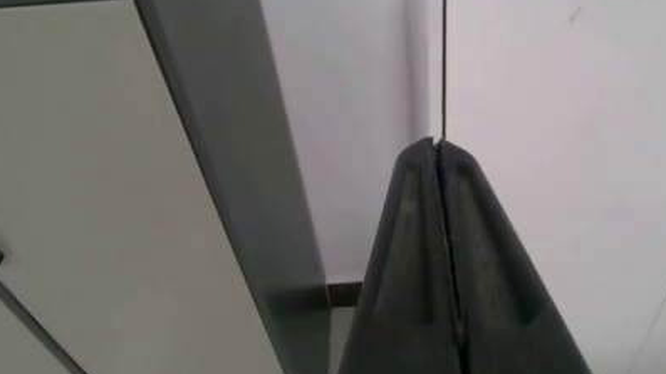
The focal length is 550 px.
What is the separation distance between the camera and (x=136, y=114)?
384mm

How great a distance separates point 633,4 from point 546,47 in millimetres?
56

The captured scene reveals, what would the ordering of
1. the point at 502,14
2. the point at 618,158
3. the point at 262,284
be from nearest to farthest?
the point at 502,14
the point at 618,158
the point at 262,284

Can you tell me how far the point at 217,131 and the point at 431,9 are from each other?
19.3 centimetres

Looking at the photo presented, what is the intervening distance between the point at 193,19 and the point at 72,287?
288 millimetres

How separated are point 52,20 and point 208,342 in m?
0.37

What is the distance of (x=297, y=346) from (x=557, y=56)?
47.3 centimetres

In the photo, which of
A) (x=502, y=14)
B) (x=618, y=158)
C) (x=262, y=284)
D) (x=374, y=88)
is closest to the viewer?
(x=502, y=14)

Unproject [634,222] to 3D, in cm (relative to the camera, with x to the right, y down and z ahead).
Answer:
(25.7, 3.0, 44.6)

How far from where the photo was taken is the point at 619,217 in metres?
0.44

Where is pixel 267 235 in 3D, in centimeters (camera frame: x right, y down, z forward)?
(-6.5, 4.9, 56.9)

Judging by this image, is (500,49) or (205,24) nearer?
(500,49)

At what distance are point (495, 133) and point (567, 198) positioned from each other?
0.10 metres

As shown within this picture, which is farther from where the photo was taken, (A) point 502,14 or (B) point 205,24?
(B) point 205,24

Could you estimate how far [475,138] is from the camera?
15.23 inches

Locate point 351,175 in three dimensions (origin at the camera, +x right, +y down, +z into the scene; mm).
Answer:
(26, -17, 776)

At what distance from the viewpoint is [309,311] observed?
2.523 feet

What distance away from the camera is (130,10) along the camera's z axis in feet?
1.08

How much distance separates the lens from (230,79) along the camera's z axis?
0.47 m

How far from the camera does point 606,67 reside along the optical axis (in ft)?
1.12

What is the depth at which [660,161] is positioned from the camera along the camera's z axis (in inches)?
15.68

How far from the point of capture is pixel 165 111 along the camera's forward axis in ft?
1.25

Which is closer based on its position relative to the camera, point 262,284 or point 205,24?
point 205,24
